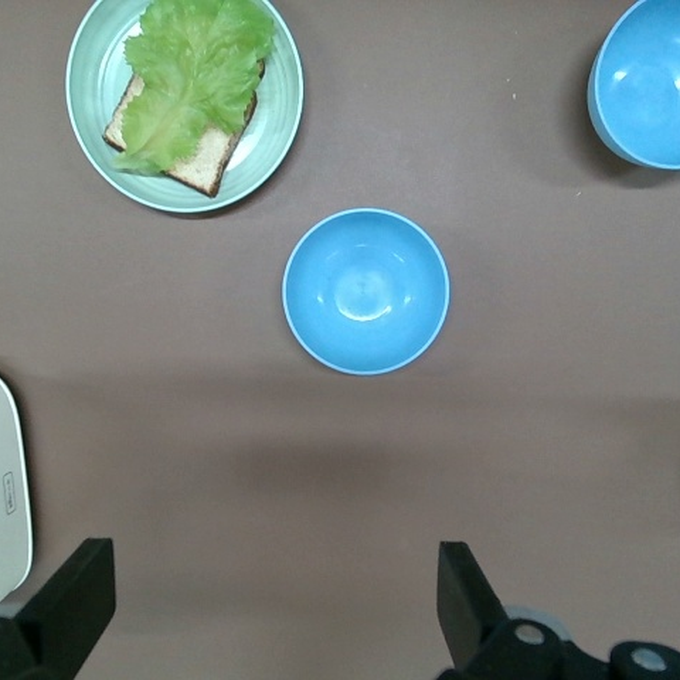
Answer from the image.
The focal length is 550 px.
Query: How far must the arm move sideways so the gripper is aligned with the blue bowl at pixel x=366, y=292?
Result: 5.7 cm to the right
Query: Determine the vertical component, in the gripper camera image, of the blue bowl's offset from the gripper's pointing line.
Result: 8.1 cm up
